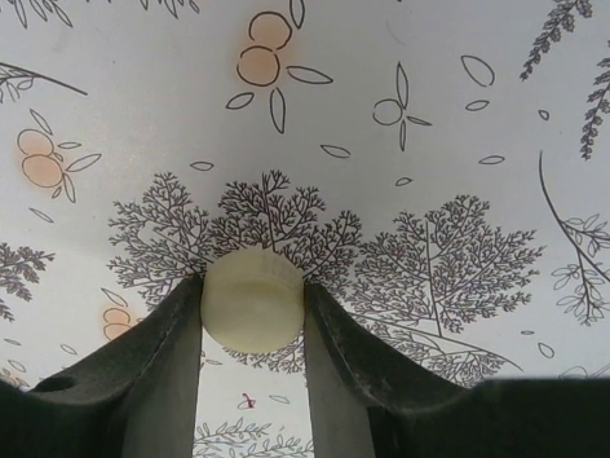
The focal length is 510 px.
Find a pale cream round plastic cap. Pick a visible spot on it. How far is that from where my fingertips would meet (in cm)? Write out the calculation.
Where the fingertips would meet: at (253, 291), depth ≈ 14.9 cm
Pale cream round plastic cap: at (252, 289), depth ≈ 13.5 cm
Ahead = object depth - fingertip depth = 13.5 - 14.9 = -1.4 cm
Right of the fingertips ≈ 0.0 cm
Down from the fingertips ≈ -0.2 cm
Distance = sqrt(ahead^2 + right^2 + down^2) = sqrt((-1.4)^2 + 0.0^2 + (-0.2)^2) = 1.4 cm
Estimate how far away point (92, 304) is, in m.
0.156
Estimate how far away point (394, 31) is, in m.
0.108
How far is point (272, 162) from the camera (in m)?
0.126
